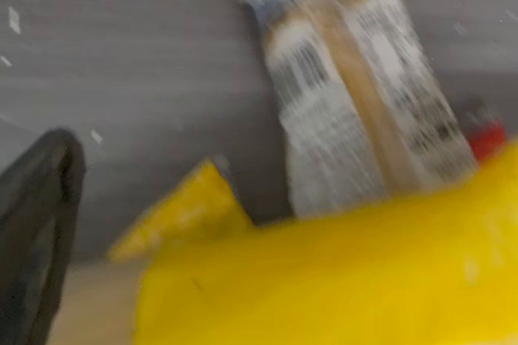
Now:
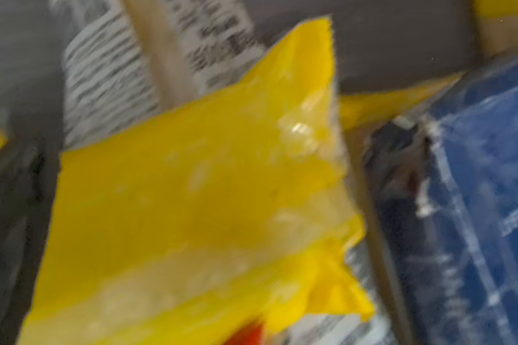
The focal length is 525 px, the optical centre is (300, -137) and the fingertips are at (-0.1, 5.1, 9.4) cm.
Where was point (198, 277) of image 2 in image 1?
out of view
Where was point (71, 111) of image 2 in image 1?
[296, 173]
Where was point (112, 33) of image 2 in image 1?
[333, 102]
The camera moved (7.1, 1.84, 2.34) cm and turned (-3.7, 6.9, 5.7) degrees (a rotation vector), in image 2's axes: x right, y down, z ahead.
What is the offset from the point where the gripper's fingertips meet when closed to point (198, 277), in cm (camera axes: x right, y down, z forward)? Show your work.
Same point in image 1: out of view, so can't triangulate
Depth by eye: about 14.5 cm
Right of the camera: about -2.9 cm
Down from the camera: about 10.7 cm
From the fingertips = (right, down, depth) - fingertips = (-2.9, 10.7, 14.5) - (-0.1, 5.1, 9.4) = (-2.8, 5.6, 5.1) cm
Would the fingertips close on that exact spot? no
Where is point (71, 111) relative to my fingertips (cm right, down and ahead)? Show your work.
Same point in image 1: (296, 173)
Lens distortion: small
With the camera's turn undone = (296, 173) rotated by (3.7, -6.9, -5.7) degrees = (262, 132)
Parallax in x = 262 - 71 = 191 px
Pixels from centre = 262 - 300 = -38 px
Depth = (focal length * move right - pixels from centre * move ahead) / parallax = (525 * 7.1 - (-38) * 2.34) / 191 = (3727.5 - (-88.92)) / 191 = 3816.42 / 191 = 20.0 cm
Right of the camera: about -8.8 cm
Down from the camera: about 8.9 cm
From the fingertips = (right, down, depth) - fingertips = (-8.8, 8.9, 20.0) - (-0.1, 5.1, 9.4) = (-8.7, 3.8, 10.6) cm
Would the fingertips close on that exact spot? no
